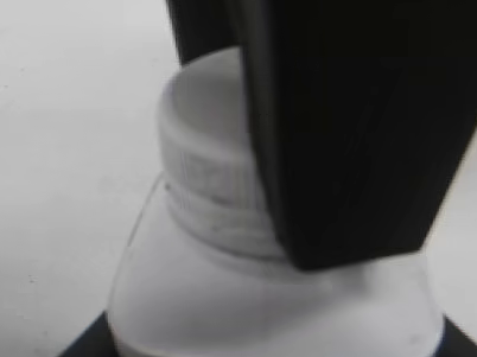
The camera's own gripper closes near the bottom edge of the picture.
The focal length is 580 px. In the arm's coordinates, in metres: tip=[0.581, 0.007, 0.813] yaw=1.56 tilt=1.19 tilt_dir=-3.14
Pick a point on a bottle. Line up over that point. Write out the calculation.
Bottle: at (275, 355)
Spot straight below the gripper: (269, 342)
Gap right in the image ≈ 0.001 m
Gap up in the image ≈ -0.018 m
Image right, in the arm's axes = (cos(yaw), sin(yaw)) = (cos(1.56), sin(1.56)) = (0.011, 1.000)
Image up, in the arm's axes = (-sin(yaw), cos(yaw)) = (-1.000, 0.011)
Move = gap right · image right + gap up · image up = 0.001 · (0.011, 1.000) + (-0.018) · (-1.000, 0.011) = (0.018, 0.001) m
Target = tip + move = (0.581, 0.007) + (0.018, 0.001) = (0.599, 0.008) m
Length of the move = √(0.018² + 0.001²) = 0.018 m
Lined up already (within 0.02 m)? 0.018 < 0.02, so yes
